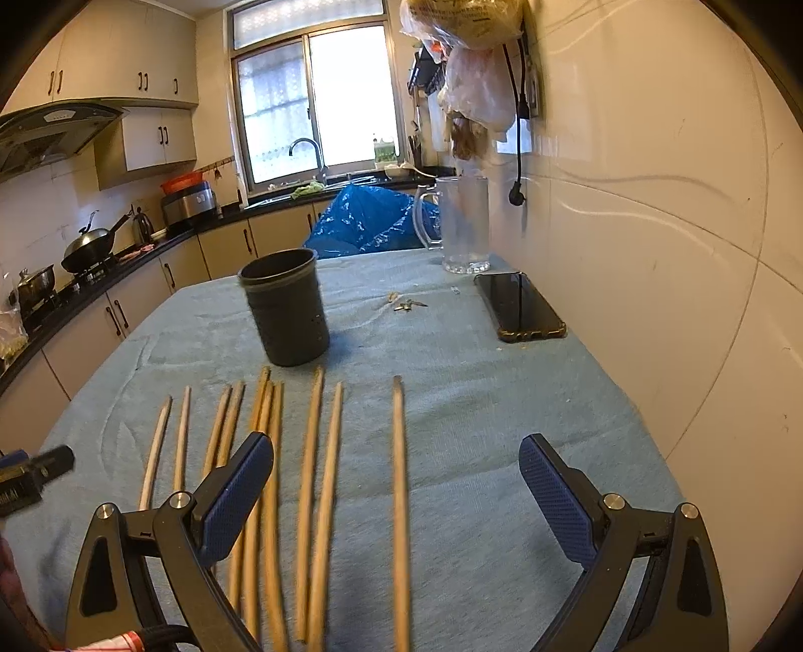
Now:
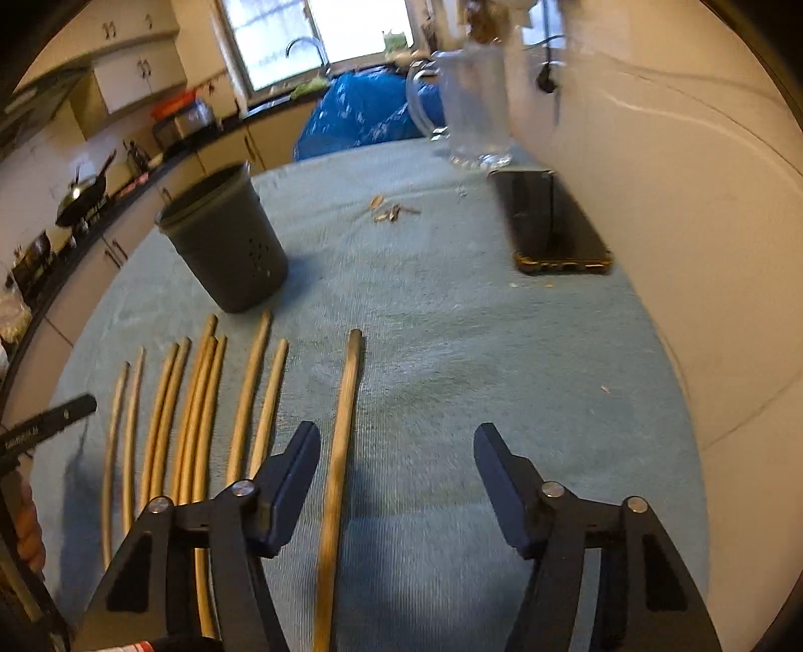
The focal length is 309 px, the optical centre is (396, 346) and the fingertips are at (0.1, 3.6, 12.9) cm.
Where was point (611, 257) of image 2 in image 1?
[565, 325]
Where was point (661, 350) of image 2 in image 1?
[606, 376]
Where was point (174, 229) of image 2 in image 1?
[254, 287]
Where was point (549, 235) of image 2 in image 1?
[520, 317]
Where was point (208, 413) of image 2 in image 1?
[275, 433]
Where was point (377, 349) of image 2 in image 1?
[415, 388]
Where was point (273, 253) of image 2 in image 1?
[323, 324]
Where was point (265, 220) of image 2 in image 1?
[320, 298]
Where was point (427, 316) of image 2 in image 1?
[447, 368]
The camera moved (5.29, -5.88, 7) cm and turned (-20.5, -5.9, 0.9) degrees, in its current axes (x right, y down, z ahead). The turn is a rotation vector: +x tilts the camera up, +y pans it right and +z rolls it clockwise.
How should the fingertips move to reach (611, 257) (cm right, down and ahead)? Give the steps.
Match in image 1: (565, 325)
Lens distortion: too large to triangulate
Depth ~ 17.9 cm
Right of the camera ~ 15.8 cm
Down from the camera ~ -6.6 cm
From the fingertips = (right, down, depth) - fingertips = (15.8, -6.6, 17.9) - (0.1, 3.6, 12.9) = (15.7, -10.2, 5.0) cm
Would the fingertips close on that exact spot? no
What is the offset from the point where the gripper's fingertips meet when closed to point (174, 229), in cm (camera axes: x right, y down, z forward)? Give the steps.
Match in image 1: (254, 287)
Lens distortion: too large to triangulate
Depth ~ 15.2 cm
Right of the camera ~ -14.4 cm
Down from the camera ~ -7.6 cm
From the fingertips = (right, down, depth) - fingertips = (-14.4, -7.6, 15.2) - (0.1, 3.6, 12.9) = (-14.5, -11.2, 2.3) cm
Would the fingertips close on that exact spot? no
